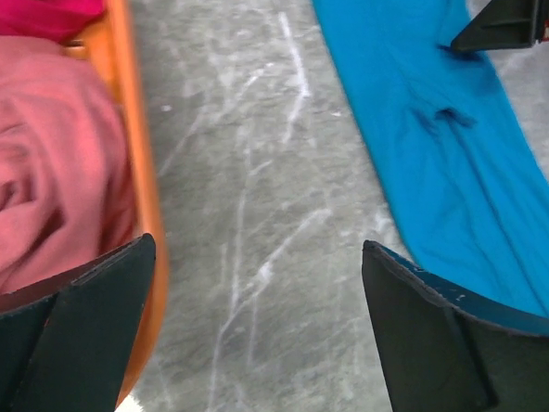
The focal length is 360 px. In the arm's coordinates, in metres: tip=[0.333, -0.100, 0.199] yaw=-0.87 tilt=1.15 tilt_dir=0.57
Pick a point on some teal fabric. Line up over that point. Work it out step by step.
Teal fabric: pixel (481, 220)
Spot straight below the gripper: (205, 272)
Offset right in the image ≈ 0.312 m
Offset up in the image ≈ 0.067 m
Image right, in the arm's axes = (cos(yaw), sin(yaw)) = (cos(-0.87), sin(-0.87)) = (0.645, -0.764)
Image up, in the arm's axes = (-sin(yaw), cos(yaw)) = (0.764, 0.645)
Move = offset right * image right + offset up * image up = 0.312 * (0.645, -0.764) + 0.067 * (0.764, 0.645) = (0.252, -0.195) m
Target = tip + move = (0.333, -0.100) + (0.252, -0.195) = (0.585, -0.295) m
Length of the move = sqrt(0.252^2 + (-0.195)^2) = 0.319 m
Lined up before the move (within 0.02 m)? 0.319 >= 0.02, so no
